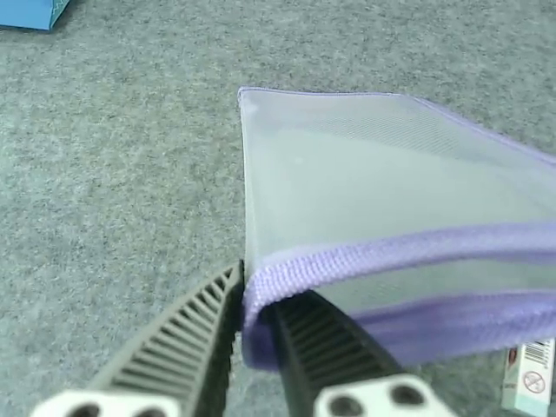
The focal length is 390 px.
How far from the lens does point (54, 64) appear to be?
319mm

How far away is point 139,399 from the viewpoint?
0.236ft

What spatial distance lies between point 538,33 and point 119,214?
0.359 metres

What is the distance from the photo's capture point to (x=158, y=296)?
9.22 inches

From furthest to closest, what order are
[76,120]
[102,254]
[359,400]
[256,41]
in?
[256,41] → [76,120] → [102,254] → [359,400]

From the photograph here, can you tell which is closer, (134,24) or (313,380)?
(313,380)

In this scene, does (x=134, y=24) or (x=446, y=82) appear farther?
(x=134, y=24)

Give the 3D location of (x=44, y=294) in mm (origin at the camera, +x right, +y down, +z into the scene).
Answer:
(-139, 51, 237)

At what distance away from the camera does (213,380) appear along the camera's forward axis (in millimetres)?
87

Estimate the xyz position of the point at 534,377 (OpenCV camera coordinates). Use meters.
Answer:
(0.129, 0.084, 0.195)

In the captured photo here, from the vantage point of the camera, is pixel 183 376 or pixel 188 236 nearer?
pixel 183 376

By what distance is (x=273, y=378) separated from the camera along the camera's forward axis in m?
0.213

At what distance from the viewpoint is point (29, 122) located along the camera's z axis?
0.964 feet

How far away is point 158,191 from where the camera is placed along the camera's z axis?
266mm

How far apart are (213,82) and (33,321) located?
0.204 metres

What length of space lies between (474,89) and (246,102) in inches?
6.82

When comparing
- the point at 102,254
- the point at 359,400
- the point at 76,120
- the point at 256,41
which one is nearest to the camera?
the point at 359,400

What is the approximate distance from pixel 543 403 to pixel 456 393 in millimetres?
40

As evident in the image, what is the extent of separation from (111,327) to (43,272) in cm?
5.9

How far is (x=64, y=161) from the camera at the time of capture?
0.912ft

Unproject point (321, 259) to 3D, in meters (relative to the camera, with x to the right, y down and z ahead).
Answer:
(0.012, 0.014, 0.107)

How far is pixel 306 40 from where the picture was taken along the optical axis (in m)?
0.324

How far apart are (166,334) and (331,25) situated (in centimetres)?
30.9
